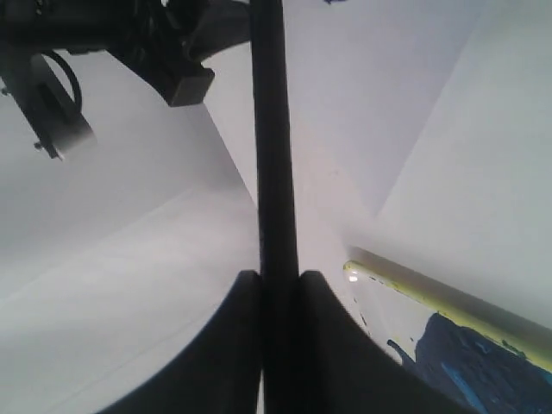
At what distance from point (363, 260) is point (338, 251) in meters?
0.047

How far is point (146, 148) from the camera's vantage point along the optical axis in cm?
55.7

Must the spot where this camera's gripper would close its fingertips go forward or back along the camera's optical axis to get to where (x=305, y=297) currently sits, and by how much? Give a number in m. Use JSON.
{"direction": "back", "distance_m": 0.021}

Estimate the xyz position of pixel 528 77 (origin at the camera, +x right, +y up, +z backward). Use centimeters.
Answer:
(8.0, 3.5, -13.7)

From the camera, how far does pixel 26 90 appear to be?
0.777 ft

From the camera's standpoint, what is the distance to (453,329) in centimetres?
25.1

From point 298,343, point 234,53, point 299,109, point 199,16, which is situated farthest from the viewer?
point 234,53

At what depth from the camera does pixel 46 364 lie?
0.568 metres

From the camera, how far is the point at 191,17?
0.213 m

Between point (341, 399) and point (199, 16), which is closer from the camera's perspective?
point (341, 399)

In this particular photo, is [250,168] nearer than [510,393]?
No

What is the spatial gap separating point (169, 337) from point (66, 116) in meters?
0.453

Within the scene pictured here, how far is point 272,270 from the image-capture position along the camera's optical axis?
0.323 ft

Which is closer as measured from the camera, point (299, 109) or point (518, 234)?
point (518, 234)

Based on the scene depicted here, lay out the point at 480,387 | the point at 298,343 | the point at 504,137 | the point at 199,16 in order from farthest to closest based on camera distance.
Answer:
1. the point at 480,387
2. the point at 199,16
3. the point at 504,137
4. the point at 298,343

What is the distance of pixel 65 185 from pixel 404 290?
1.460ft

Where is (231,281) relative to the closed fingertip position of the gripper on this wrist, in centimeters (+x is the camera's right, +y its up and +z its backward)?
(-6.7, -10.8, -51.3)

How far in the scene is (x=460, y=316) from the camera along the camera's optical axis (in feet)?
0.733

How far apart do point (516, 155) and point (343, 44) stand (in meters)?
0.102

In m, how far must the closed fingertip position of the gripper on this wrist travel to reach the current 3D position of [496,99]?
0.104

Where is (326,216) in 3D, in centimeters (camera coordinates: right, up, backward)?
(4.4, -2.5, -36.4)

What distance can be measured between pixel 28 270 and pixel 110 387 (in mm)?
197

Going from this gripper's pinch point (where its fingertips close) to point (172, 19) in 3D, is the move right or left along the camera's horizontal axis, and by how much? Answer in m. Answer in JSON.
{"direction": "left", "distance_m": 0.052}

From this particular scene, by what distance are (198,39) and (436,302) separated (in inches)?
7.75

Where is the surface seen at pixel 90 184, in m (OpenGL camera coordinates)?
(-0.237, 0.005, -0.545)

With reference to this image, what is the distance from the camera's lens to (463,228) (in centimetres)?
20.2

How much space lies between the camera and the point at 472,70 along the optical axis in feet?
0.509
